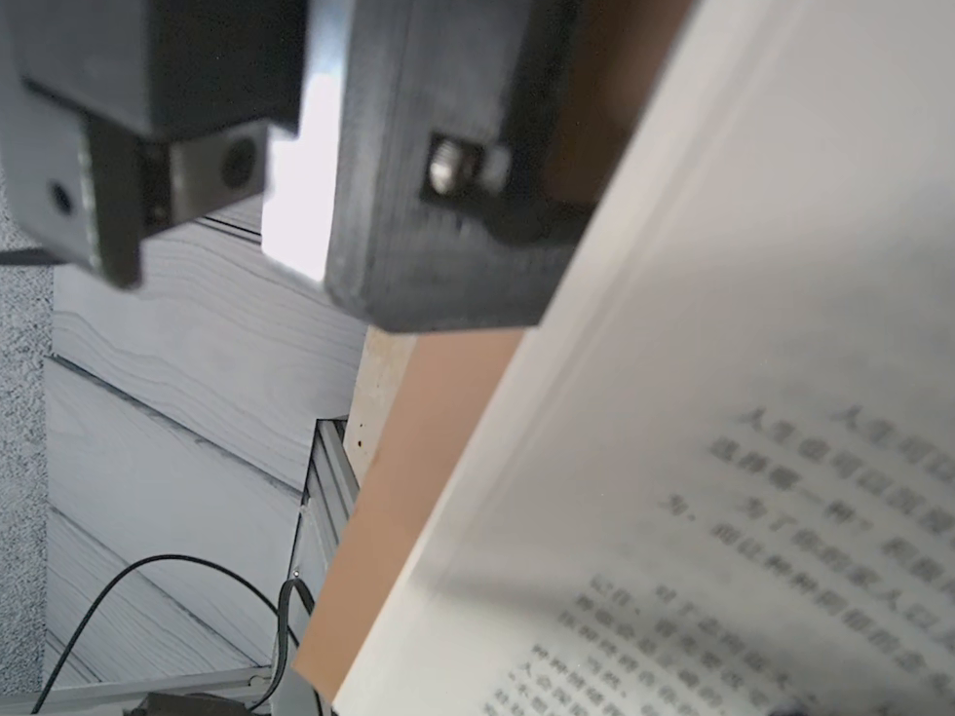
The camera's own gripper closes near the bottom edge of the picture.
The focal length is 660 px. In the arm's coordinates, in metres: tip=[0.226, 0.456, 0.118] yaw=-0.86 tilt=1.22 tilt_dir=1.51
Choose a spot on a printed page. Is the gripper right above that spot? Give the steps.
Printed page: pixel (940, 452)
Where the gripper would land: (595, 696)
Error right in the image ≈ 0.053 m
Error up in the image ≈ 0.032 m
Image right, in the arm's axes = (cos(yaw), sin(yaw)) = (cos(-0.86), sin(-0.86)) = (0.652, -0.758)
Image up, in the arm's axes = (-sin(yaw), cos(yaw)) = (0.758, 0.652)
Move = error right × image right + error up × image up = 0.053 × (0.652, -0.758) + 0.032 × (0.758, 0.652) = (0.059, -0.019) m
Goal = tip + move = (0.226, 0.456) + (0.059, -0.019) = (0.285, 0.437) m
Length of the move = √(0.059² + (-0.019)²) = 0.062 m
Lined up (within 0.02 m)? 0.062 ≥ 0.02, so no
